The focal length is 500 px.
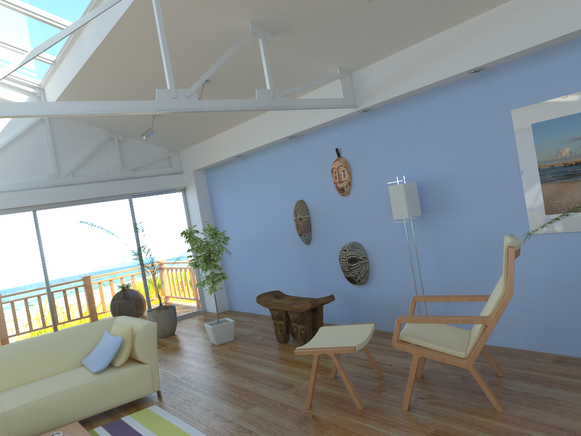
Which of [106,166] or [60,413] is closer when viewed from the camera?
[60,413]

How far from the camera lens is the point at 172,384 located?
4597mm

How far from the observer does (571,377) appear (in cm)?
332

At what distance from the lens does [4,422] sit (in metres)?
3.57

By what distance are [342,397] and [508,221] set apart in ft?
6.06

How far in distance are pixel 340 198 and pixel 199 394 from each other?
7.96 ft

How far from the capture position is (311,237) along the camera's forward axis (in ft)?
19.3

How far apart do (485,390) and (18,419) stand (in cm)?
322

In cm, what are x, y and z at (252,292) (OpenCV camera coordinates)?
(-54, 105, 714)

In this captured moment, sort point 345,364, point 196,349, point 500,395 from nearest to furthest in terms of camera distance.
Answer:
1. point 500,395
2. point 345,364
3. point 196,349

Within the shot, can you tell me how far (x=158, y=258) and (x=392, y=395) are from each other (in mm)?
4984

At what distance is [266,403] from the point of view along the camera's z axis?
3.76m

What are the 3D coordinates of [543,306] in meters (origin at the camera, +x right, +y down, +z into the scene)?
(1.90, 0.67, 3.78)

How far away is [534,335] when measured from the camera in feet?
12.7

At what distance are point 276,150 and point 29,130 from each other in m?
3.37

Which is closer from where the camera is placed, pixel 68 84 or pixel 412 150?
pixel 412 150

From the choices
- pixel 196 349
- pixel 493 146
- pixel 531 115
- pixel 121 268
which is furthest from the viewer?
pixel 121 268

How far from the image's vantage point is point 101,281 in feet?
23.2

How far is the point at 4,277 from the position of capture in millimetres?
6383

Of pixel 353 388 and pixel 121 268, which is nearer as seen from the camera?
pixel 353 388

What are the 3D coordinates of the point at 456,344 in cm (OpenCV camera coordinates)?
(110, 84, 332)

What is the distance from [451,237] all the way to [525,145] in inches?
39.7

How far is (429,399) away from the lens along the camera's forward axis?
3.34 m
